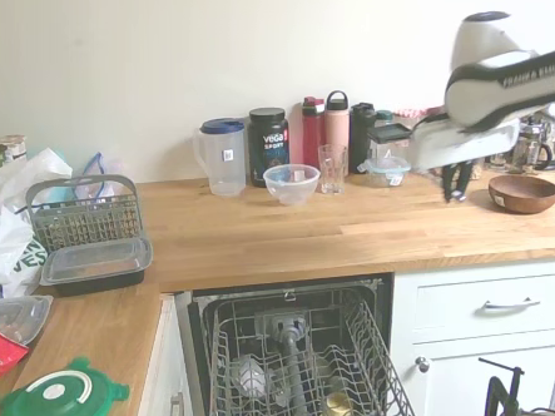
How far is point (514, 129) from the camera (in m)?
0.868
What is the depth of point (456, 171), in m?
0.906
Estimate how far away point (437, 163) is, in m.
0.875
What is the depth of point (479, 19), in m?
0.743
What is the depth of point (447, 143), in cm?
85.8
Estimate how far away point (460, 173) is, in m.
0.920
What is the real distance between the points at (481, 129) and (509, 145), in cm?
23.3
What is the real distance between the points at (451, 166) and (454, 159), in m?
0.020
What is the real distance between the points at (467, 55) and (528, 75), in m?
0.150
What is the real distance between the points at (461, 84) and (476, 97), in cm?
3.9
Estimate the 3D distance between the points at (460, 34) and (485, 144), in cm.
21.5
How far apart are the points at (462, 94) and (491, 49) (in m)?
0.107
